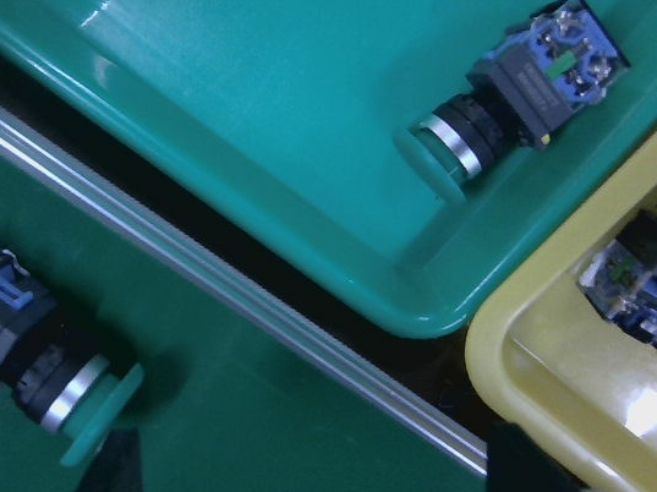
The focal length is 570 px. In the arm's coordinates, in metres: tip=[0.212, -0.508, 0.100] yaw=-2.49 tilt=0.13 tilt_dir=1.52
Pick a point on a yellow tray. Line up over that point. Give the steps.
Yellow tray: pixel (552, 367)
Going straight down, the gripper lands at: (311, 380)
Gap right in the image ≈ 0.108 m
Gap up in the image ≈ -0.026 m (measured in the arm's xy plane; from this camera angle, the point appears above the landing spot)
Image right, in the arm's axes = (cos(yaw), sin(yaw)) = (cos(-2.49), sin(-2.49)) = (-0.795, -0.606)
Image up, in the arm's axes = (-sin(yaw), cos(yaw)) = (0.606, -0.795)
Move = gap right × image right + gap up × image up = 0.108 × (-0.795, -0.606) + (-0.026) × (0.606, -0.795) = (-0.102, -0.045) m
New position = tip + move = (0.212, -0.508) + (-0.102, -0.045) = (0.110, -0.553) m
Distance to move = √((-0.102)² + (-0.045)²) = 0.111 m
Lined up before moving (within 0.02 m)? 0.111 ≥ 0.02, so no
